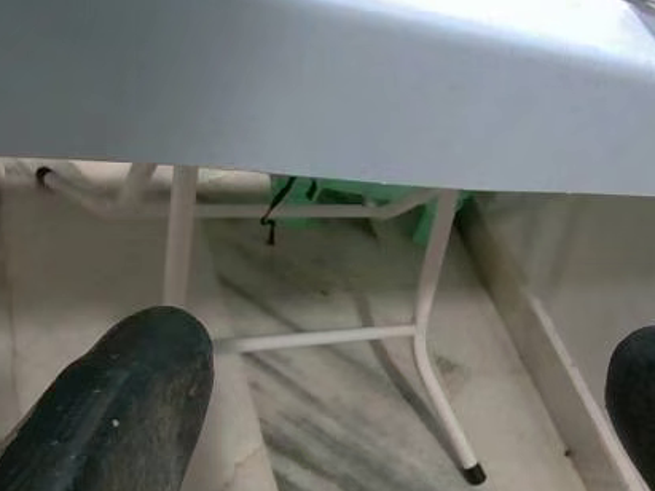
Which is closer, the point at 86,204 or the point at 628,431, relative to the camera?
the point at 628,431

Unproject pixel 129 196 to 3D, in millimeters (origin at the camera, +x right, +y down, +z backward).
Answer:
(-305, -74, -1023)

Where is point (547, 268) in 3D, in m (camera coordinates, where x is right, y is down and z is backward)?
(0.366, 0.039, -1.046)

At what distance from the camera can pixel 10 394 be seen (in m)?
0.831

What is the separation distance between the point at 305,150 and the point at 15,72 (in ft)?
0.172

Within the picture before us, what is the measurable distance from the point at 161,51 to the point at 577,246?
978 mm

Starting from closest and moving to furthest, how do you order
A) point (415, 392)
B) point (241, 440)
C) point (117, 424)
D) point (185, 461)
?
point (117, 424) < point (185, 461) < point (241, 440) < point (415, 392)

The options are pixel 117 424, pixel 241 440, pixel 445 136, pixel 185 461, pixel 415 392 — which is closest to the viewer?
pixel 117 424

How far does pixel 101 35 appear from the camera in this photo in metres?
0.102

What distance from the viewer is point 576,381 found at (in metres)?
0.989

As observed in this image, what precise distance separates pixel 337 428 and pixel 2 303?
0.483 metres

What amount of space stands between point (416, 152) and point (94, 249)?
0.889 meters

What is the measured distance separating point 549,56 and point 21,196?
971 mm

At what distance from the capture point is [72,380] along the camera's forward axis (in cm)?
7.3

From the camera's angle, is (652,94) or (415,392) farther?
(415,392)

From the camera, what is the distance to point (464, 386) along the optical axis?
3.329ft

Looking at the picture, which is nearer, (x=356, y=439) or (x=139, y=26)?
(x=139, y=26)

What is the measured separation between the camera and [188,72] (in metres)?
0.112

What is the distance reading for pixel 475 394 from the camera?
3.315 feet

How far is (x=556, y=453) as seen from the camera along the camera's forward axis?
99.1 cm

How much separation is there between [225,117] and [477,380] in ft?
3.214

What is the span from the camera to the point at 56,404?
0.068 meters

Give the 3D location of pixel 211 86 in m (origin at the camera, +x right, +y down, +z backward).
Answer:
(-0.020, -0.027, -0.115)
